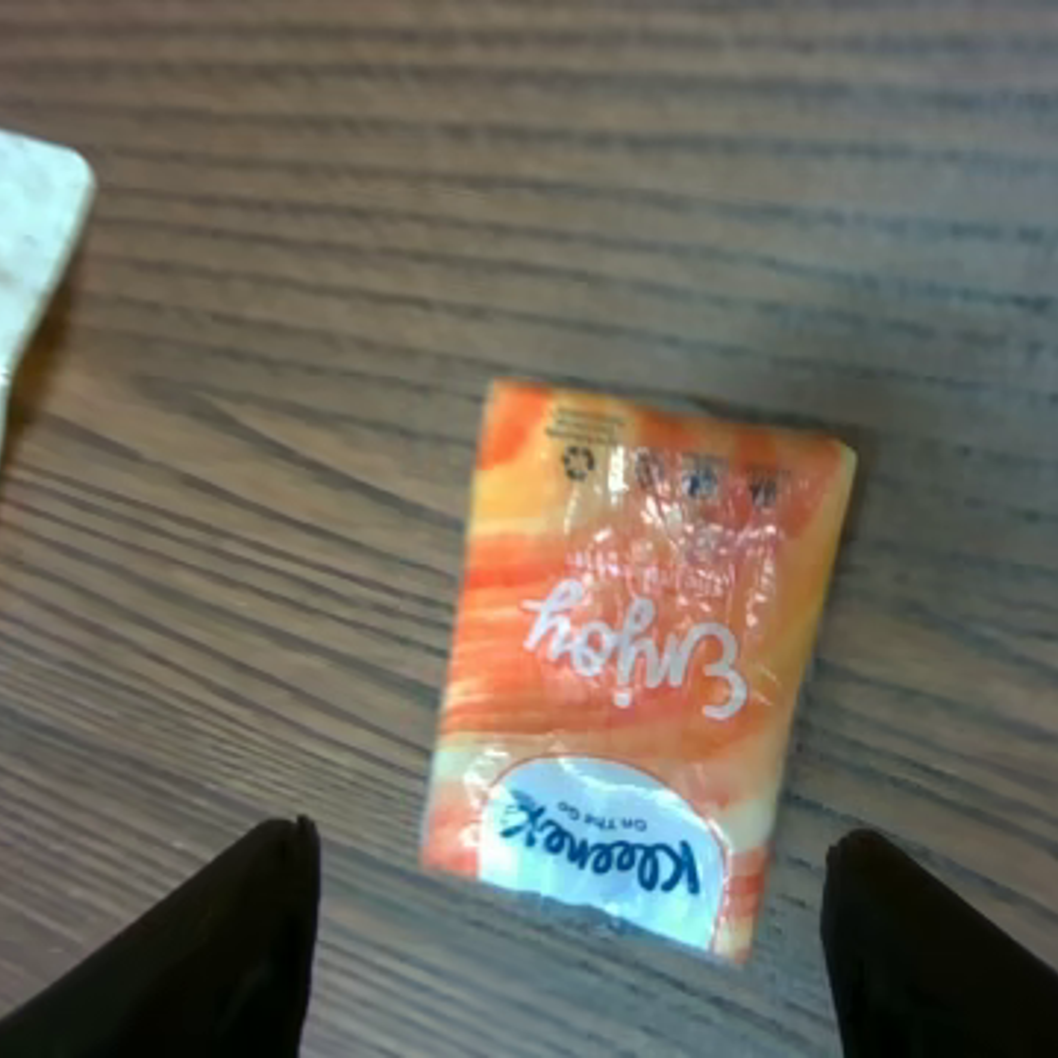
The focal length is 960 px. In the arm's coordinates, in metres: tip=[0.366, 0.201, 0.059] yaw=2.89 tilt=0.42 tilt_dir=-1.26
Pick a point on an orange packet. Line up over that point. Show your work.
Orange packet: pixel (656, 518)
Where the gripper would land: (640, 761)
Offset right in the image ≈ 0.001 m
Offset up in the image ≈ 0.033 m
Image right, in the arm's axes = (cos(yaw), sin(yaw)) = (cos(2.89), sin(2.89)) = (-0.969, 0.249)
Image up, in the arm's axes = (-sin(yaw), cos(yaw)) = (-0.249, -0.969)
Move = offset right · image right + offset up · image up = 0.001 · (-0.969, 0.249) + 0.033 · (-0.249, -0.969) = (-0.009, -0.032) m
Goal = tip + move = (0.366, 0.201) + (-0.009, -0.032) = (0.357, 0.169) m
Length of the move = √((-0.009)² + (-0.032)²) = 0.033 m
Lined up before the move (within 0.02 m)? 0.033 ≥ 0.02, so no
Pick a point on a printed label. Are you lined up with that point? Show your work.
Printed label: pixel (598, 839)
Where the gripper would land: (640, 761)
Offset right in the image ≈ -0.006 m
Offset up in the image ≈ -0.012 m
Image right, in the arm's axes = (cos(yaw), sin(yaw)) = (cos(2.89), sin(2.89)) = (-0.969, 0.249)
Image up, in the arm's axes = (-sin(yaw), cos(yaw)) = (-0.249, -0.969)
Move = offset right · image right + offset up · image up = -0.006 · (-0.969, 0.249) + (-0.012) · (-0.249, -0.969) = (0.009, 0.010) m
Goal = tip + move = (0.366, 0.201) + (0.009, 0.010) = (0.375, 0.211) m
Length of the move = √(0.009² + 0.010²) = 0.013 m
Lined up (within 0.02 m)? 0.013 < 0.02, so yes
